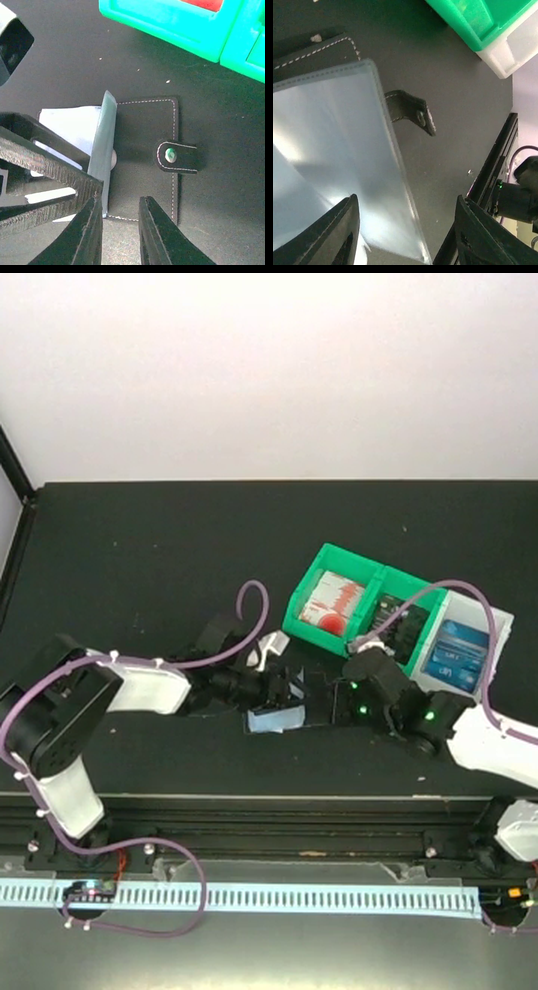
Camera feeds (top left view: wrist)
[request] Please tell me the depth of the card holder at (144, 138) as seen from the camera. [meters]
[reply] Approx. 0.190 m
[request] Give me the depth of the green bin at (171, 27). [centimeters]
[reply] Approx. 16.2 cm
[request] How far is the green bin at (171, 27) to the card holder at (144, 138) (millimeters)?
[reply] Approx. 89 mm
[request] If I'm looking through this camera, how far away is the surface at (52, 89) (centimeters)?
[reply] Approx. 24.1 cm
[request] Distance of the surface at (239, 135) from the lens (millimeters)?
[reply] Approx. 164 mm
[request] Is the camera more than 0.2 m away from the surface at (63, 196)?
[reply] Nope
